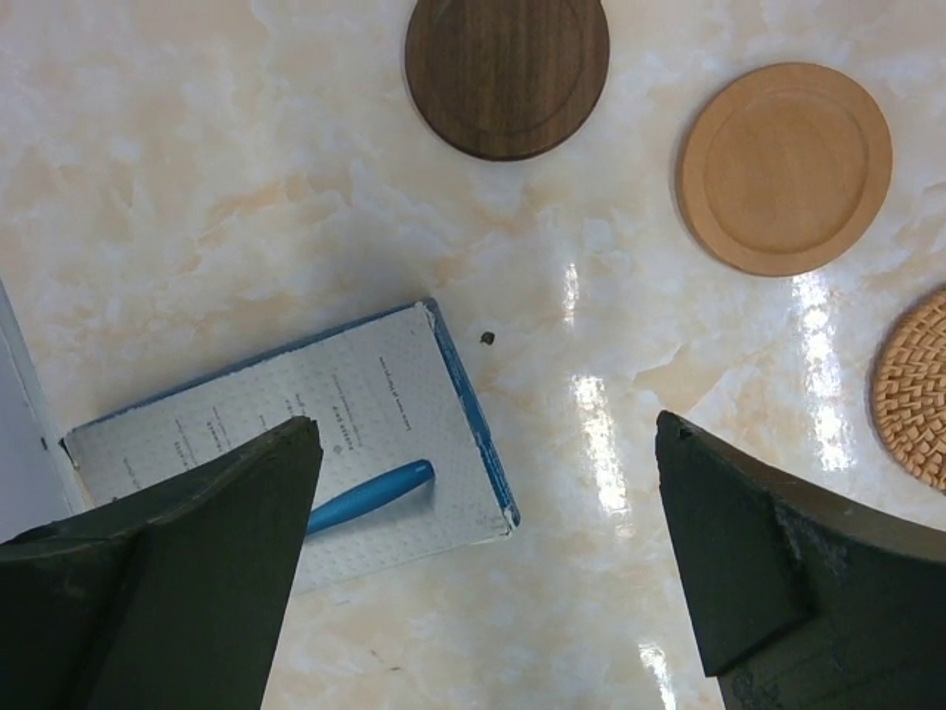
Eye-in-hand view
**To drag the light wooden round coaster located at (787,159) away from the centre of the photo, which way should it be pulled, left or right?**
right

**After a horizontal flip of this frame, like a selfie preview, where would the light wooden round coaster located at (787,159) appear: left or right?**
left

